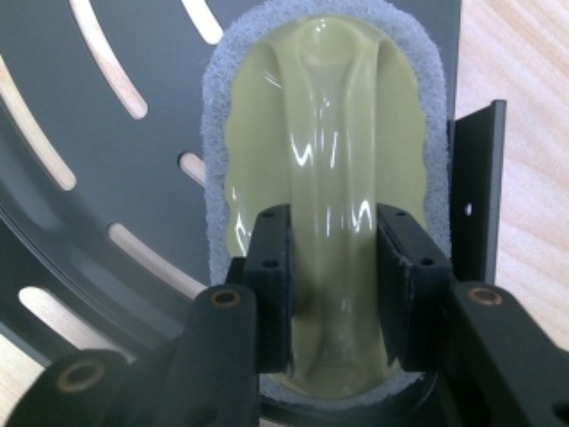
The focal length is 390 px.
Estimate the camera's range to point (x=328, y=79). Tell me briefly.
Point (x=328, y=79) sits about 90 mm away.
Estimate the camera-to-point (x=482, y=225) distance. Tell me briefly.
113 mm or so.
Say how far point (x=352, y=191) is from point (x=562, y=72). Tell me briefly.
Around 113 mm, point to point.
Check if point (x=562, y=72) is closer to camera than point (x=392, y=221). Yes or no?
No
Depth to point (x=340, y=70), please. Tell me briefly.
The depth is 90 mm.
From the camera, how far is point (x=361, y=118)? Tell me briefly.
The camera is 90 mm from point (x=361, y=118).
